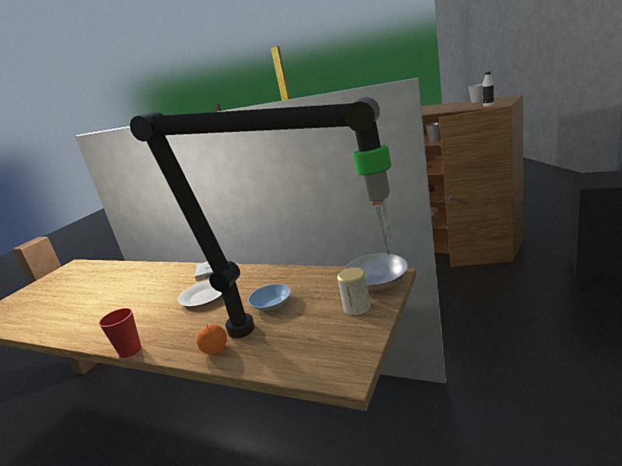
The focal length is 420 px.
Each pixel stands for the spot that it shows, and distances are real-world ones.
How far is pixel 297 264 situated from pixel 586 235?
1.501 m

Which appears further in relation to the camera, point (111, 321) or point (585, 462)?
point (585, 462)

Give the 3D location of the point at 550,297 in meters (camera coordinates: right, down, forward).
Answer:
(1.219, 0.330, 2.135)

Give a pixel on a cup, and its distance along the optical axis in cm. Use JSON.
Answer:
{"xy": [121, 332], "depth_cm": 110.6}

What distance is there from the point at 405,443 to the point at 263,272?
0.811 m

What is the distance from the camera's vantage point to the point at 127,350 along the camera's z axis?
44.61 inches

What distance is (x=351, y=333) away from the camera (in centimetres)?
104.9

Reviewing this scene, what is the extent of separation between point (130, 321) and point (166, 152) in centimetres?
47.3

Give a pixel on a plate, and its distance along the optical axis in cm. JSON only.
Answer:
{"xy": [198, 294], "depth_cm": 139.3}

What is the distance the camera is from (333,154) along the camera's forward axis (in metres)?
1.511

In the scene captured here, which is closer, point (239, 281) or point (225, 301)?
point (225, 301)

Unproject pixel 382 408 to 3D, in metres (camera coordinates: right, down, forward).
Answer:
(0.287, 0.707, 1.694)

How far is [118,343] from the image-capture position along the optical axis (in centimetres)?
111.8

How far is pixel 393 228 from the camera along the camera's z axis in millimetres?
1543

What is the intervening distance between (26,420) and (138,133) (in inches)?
73.56

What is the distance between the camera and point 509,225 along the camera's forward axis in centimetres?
243.5

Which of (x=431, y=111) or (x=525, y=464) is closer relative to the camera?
(x=525, y=464)

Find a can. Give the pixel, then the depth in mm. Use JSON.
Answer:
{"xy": [354, 291], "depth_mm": 1082}

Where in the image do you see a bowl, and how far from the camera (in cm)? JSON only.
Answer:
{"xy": [269, 297], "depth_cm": 128.5}

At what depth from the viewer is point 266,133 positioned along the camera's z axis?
1.584 metres

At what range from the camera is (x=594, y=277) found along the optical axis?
220.3 centimetres
